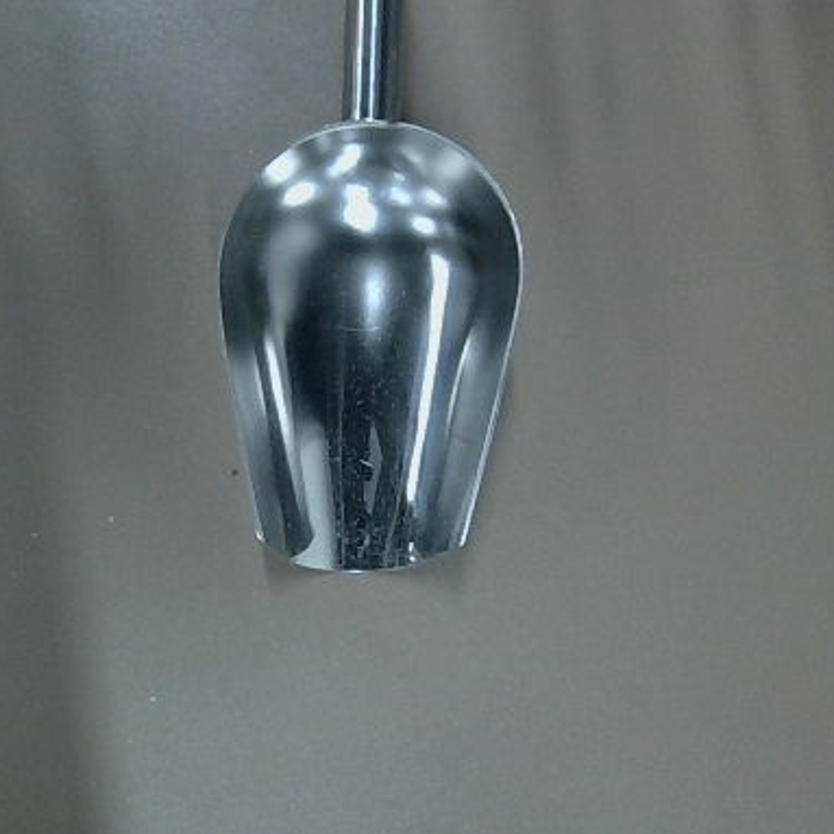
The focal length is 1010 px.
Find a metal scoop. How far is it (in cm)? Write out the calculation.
Location: (371, 240)
Edge pixels: (223, 247), (519, 247)
Apparent span = 519 - 223 = 296 px
Physical span ~ 9.3 cm
Depth = focal length * physical span / apparent span = 1010 * 9.3 / 296 = 31.7 cm
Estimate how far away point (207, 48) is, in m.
0.355
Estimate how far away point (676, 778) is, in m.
0.354
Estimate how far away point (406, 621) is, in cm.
35.2
